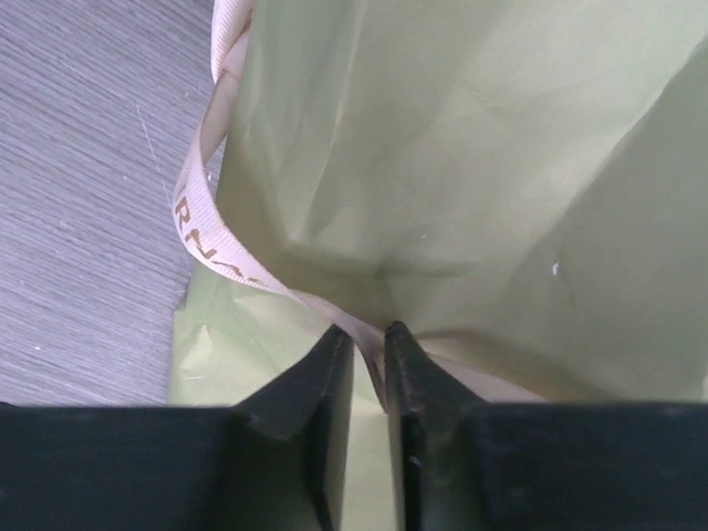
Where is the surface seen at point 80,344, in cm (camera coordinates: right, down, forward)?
(-13.3, 3.9, 23.8)

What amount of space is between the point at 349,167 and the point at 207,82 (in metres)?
0.07

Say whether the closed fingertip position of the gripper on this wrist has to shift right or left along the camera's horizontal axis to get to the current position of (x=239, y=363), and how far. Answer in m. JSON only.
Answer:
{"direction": "left", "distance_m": 0.052}

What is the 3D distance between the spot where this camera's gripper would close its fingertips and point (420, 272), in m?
0.03

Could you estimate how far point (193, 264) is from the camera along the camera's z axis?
0.21m

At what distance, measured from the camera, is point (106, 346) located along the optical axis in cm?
23.9

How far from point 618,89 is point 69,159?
0.20 metres

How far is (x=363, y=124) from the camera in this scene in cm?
13.9

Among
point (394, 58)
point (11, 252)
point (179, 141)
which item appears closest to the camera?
point (394, 58)

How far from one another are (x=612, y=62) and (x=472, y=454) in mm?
146

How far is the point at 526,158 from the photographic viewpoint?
0.490ft

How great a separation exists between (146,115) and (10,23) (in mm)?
48

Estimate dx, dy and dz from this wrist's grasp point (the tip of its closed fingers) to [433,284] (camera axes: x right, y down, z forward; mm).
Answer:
(23, -13, 13)

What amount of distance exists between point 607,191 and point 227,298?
0.466 ft

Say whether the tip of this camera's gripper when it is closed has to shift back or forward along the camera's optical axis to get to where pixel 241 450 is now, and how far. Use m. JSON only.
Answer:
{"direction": "back", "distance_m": 0.109}

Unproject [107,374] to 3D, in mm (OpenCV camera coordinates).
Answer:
(-126, 56, 249)

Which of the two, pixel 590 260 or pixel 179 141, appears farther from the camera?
pixel 179 141

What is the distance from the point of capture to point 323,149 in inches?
5.56

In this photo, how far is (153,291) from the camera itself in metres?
0.22

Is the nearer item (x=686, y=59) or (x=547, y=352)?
(x=686, y=59)

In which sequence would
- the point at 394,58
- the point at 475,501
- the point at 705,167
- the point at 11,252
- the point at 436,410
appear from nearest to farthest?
the point at 475,501, the point at 436,410, the point at 394,58, the point at 705,167, the point at 11,252

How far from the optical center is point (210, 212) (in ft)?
0.43

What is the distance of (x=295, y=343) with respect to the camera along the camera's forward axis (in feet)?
0.57

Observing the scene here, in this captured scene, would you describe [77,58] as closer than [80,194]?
Yes

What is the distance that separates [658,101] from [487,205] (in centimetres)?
6.2

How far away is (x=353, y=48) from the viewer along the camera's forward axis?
0.425ft

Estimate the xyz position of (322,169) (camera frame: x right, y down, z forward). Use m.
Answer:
(-0.009, -0.028, 0.143)
